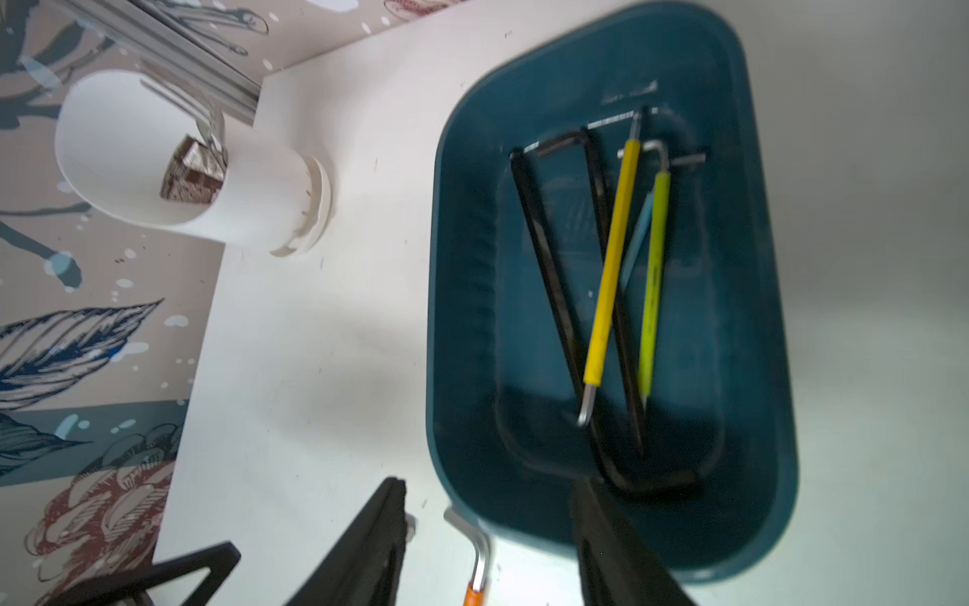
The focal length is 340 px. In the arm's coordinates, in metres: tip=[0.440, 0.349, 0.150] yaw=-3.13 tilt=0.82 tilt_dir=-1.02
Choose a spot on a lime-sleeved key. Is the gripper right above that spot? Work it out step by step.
Lime-sleeved key: at (653, 288)
Going straight down, the gripper lands at: (588, 435)
Offset right in the picture ≈ 0.043 m
Offset up in the picture ≈ 0.080 m
Picture right, in the arm's axes = (cos(yaw), sin(yaw)) = (cos(-3.13), sin(-3.13)) = (-1.000, -0.012)
Picture up, in the arm's axes = (-sin(yaw), cos(yaw)) = (0.012, -1.000)
Move = offset right × picture right + offset up × picture up = 0.043 × (-1.000, -0.012) + 0.080 × (0.012, -1.000) = (-0.042, -0.081) m
Goal = tip + move = (0.440, 0.349) + (-0.042, -0.081) = (0.398, 0.268) m
Length of the move = √((-0.042)² + (-0.081)²) = 0.091 m
Lined up (within 0.02 m)? 0.091 ≥ 0.02, so no
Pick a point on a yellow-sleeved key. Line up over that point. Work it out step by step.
Yellow-sleeved key: at (610, 273)
Going straight down, the gripper lands at: (588, 435)
Offset right in the picture ≈ 0.020 m
Offset up in the picture ≈ 0.089 m
Picture right, in the arm's axes = (cos(yaw), sin(yaw)) = (cos(-3.13), sin(-3.13)) = (-1.000, -0.012)
Picture up, in the arm's axes = (-sin(yaw), cos(yaw)) = (0.012, -1.000)
Move = offset right × picture right + offset up × picture up = 0.020 × (-1.000, -0.012) + 0.089 × (0.012, -1.000) = (-0.019, -0.089) m
Goal = tip + move = (0.440, 0.349) + (-0.019, -0.089) = (0.421, 0.260) m
Length of the move = √((-0.019)² + (-0.089)²) = 0.091 m
Lined up before moving (within 0.02 m)? 0.091 ≥ 0.02, so no
